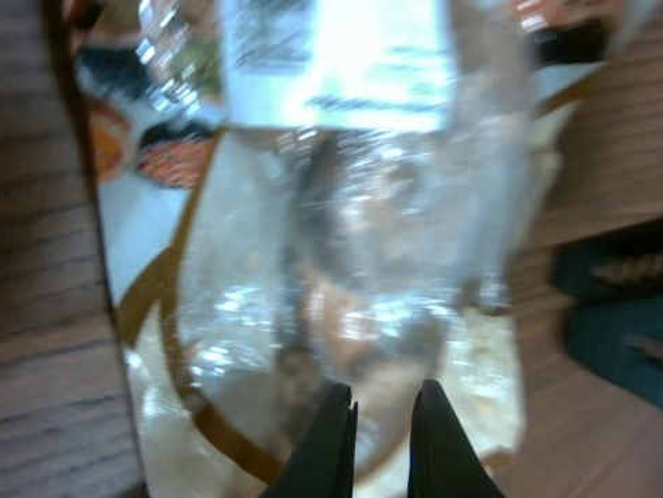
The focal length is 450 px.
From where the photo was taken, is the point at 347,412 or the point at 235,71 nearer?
the point at 347,412

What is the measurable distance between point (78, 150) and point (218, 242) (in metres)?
0.035

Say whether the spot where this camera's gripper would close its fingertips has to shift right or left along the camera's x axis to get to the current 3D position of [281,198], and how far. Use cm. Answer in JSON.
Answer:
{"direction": "left", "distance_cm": 1.8}

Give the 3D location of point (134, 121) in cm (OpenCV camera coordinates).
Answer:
(-4.2, -2.8, 9.9)

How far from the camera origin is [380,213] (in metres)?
0.129

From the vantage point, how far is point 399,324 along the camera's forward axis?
0.450ft

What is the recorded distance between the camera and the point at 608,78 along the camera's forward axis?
0.190 m

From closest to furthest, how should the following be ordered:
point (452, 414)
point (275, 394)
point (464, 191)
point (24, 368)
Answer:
point (452, 414) → point (24, 368) → point (275, 394) → point (464, 191)

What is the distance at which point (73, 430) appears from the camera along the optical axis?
0.346 ft

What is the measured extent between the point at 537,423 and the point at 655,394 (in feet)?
0.413

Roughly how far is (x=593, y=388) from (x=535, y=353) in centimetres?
7.0

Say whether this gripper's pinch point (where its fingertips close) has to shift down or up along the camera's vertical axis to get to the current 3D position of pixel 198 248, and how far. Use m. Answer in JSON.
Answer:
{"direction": "up", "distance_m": 0.034}

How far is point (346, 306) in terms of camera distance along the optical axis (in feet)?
0.420

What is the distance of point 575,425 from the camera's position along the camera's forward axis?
236 millimetres

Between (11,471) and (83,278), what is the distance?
0.044m

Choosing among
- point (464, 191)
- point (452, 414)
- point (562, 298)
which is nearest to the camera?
point (452, 414)

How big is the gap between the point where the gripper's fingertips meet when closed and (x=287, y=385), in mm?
34

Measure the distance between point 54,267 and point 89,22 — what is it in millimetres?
50

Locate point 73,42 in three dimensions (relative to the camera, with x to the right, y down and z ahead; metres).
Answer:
(-0.051, -0.041, 0.091)

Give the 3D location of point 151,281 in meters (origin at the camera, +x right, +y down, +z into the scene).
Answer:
(-0.042, 0.008, 0.107)

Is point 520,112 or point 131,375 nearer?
point 131,375

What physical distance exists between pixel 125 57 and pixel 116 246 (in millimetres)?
40

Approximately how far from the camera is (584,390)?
234 millimetres

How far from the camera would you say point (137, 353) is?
108mm

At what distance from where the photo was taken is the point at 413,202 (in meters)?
0.134

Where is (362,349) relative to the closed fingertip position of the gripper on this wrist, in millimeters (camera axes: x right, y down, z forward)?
(4, -4, 38)
